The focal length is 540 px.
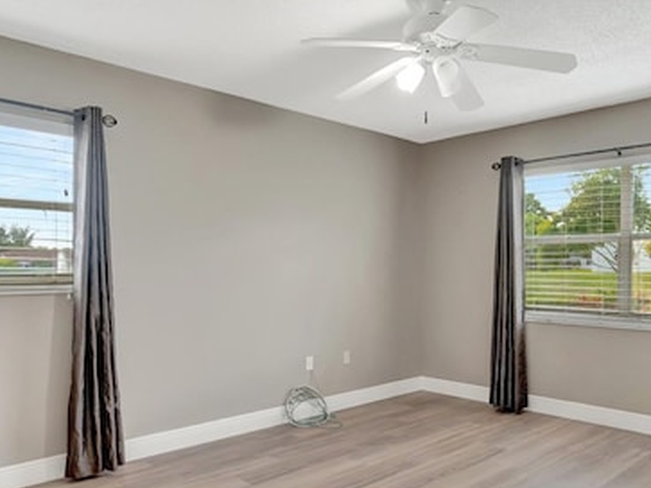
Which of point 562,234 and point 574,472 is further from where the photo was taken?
point 562,234

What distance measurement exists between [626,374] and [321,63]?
3206 mm

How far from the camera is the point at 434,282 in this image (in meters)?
5.46

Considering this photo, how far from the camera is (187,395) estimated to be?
4028mm

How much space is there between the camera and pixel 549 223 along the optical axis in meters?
4.61

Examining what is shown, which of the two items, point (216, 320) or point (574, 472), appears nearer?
point (574, 472)

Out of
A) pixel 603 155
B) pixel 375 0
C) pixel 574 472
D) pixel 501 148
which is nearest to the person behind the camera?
pixel 375 0

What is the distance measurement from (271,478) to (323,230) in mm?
2194

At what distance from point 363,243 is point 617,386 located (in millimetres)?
2540

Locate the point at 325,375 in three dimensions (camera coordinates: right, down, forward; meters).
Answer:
(0.03, 1.16, 4.80)

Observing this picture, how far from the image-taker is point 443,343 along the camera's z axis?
534cm

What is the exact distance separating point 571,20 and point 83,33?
8.70ft

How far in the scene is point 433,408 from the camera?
477cm

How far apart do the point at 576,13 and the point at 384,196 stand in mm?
2893

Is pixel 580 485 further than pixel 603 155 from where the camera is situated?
No

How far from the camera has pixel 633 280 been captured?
13.0 ft

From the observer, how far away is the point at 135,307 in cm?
382

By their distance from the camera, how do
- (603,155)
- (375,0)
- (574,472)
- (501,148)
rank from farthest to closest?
(501,148), (603,155), (574,472), (375,0)

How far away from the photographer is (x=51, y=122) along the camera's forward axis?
11.8ft

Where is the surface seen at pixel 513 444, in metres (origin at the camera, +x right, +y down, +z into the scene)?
(1.36, 1.44, 3.70)

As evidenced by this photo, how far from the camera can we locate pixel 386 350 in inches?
208

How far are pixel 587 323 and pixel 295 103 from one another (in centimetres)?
297

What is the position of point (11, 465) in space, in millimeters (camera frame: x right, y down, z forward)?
(-1740, 1265, 3371)
